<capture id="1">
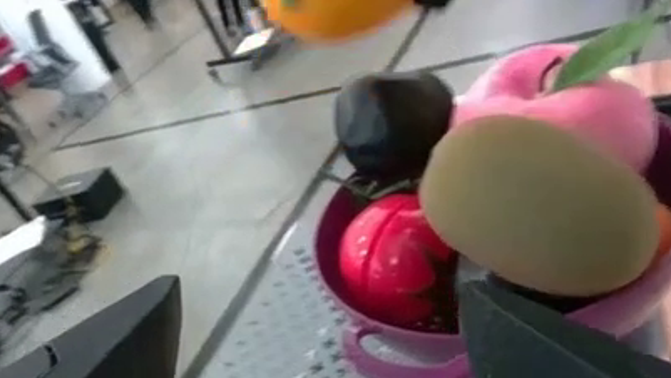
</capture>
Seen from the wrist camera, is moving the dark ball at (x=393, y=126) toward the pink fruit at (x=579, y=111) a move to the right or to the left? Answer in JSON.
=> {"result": "right"}
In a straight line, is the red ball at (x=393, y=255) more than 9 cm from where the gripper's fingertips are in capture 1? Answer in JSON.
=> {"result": true}
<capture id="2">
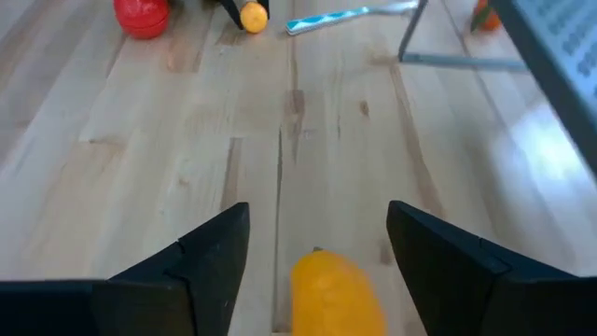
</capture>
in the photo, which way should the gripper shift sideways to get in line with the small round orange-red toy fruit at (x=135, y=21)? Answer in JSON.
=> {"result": "left"}
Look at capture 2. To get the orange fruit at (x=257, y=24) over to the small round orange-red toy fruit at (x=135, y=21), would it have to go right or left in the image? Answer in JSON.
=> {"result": "left"}
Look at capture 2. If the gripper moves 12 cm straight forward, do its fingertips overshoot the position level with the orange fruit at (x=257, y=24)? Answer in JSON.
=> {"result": false}
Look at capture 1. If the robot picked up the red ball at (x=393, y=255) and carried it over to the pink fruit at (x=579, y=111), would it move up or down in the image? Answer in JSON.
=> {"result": "up"}
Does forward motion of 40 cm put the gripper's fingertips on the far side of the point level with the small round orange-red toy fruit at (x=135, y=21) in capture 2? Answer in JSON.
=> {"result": true}
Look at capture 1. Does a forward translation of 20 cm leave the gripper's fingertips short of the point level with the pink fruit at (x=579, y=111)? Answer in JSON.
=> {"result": false}
